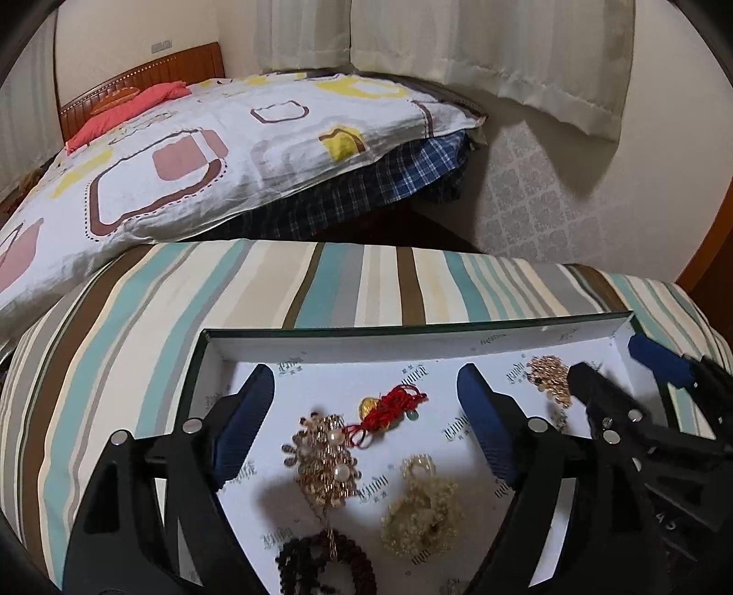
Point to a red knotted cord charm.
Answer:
(394, 405)

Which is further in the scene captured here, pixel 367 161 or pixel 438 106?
pixel 438 106

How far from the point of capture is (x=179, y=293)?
0.210m

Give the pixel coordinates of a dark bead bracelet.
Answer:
(321, 561)

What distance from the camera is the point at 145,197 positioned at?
29.4cm

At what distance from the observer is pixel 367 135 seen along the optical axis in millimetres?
464

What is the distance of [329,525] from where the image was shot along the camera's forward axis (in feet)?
0.351

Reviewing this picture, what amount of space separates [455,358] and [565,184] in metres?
0.685

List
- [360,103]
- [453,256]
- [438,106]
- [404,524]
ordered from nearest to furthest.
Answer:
1. [404,524]
2. [453,256]
3. [360,103]
4. [438,106]

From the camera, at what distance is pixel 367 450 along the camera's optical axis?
0.446 feet

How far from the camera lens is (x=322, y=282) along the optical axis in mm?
237

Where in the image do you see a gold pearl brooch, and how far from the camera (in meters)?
(325, 462), 0.126 meters

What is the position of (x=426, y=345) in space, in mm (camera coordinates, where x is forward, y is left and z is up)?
(162, -35, -29)

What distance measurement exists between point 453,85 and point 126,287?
0.755 meters

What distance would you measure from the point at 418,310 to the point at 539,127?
0.672 m

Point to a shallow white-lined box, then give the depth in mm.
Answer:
(412, 341), 158 mm

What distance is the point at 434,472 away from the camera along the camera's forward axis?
4.72 inches

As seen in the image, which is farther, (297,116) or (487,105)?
(487,105)

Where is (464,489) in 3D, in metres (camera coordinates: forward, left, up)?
(0.120, -0.052, -0.104)

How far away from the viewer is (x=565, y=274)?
0.869ft

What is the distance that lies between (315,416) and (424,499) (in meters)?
0.073

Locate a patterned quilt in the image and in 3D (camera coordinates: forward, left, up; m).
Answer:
(206,151), at (0.368, 0.265, 0.239)

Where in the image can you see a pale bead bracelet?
(419, 508)
